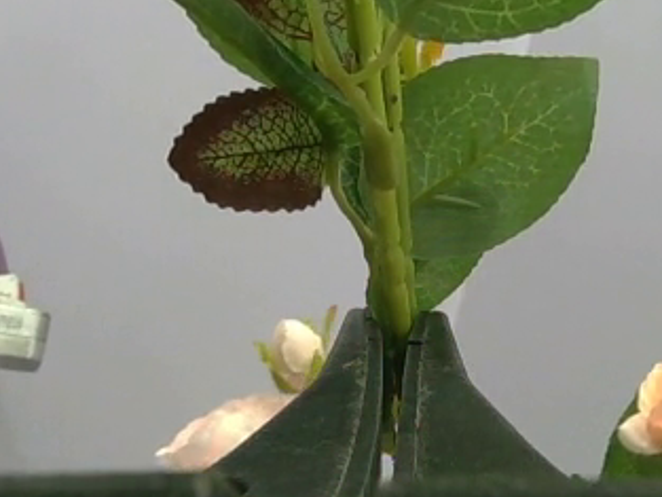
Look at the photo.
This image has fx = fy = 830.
distance from camera to point (288, 106) (millimeters): 119
distance from camera to point (233, 438) (millimeters): 350
distance from camera to point (360, 263) (millimeters): 712
distance from camera to point (32, 459) (millimeters): 601
distance from camera to point (1, 22) (millimeters): 536
distance from camera to point (28, 11) (millimeters): 542
